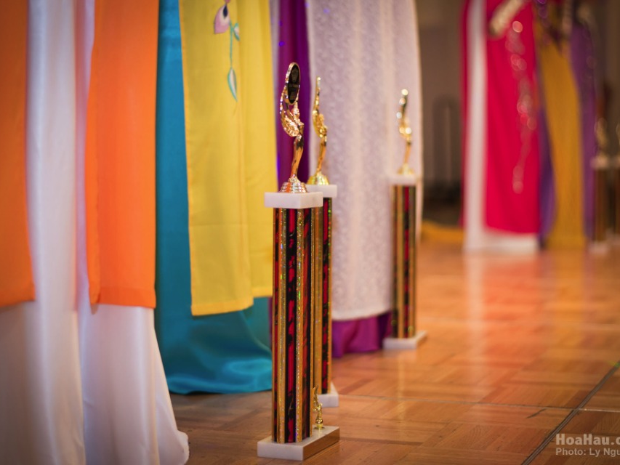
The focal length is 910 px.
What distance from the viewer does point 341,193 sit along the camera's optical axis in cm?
298

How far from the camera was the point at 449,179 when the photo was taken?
1148 cm

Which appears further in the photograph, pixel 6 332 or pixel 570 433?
pixel 570 433

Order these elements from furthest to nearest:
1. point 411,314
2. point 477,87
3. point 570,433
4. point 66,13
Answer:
1. point 477,87
2. point 411,314
3. point 570,433
4. point 66,13

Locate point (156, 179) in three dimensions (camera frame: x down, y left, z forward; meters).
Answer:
(-0.14, 0.40, 2.36)

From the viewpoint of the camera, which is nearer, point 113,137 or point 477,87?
point 113,137

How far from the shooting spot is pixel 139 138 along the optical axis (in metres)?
1.89

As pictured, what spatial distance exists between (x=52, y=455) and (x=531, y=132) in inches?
211

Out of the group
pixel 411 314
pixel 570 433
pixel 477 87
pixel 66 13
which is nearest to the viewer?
pixel 66 13

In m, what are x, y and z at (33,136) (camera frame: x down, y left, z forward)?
(-0.19, 0.54, 1.77)

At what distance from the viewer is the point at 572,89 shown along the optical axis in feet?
23.0

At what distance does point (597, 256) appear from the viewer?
623 cm

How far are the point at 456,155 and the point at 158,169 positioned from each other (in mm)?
9311

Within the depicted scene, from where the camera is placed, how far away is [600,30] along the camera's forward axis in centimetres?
991

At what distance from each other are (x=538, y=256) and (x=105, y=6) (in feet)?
16.2

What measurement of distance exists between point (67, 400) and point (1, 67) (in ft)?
2.17

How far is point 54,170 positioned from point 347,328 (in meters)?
1.57

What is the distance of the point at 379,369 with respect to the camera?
291cm

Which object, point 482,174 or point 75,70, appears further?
point 482,174

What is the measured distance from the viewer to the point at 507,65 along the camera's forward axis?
6.38m

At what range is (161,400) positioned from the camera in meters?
1.93

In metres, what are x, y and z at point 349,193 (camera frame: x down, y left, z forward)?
(-0.13, -0.13, 3.00)

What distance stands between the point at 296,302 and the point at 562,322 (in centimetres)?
206
